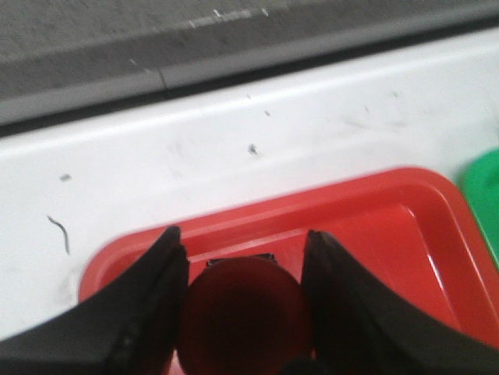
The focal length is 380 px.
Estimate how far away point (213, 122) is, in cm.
31.7
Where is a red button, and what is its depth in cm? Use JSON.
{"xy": [245, 317], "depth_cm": 10.0}
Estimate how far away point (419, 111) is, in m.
0.320
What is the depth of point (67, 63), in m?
0.241
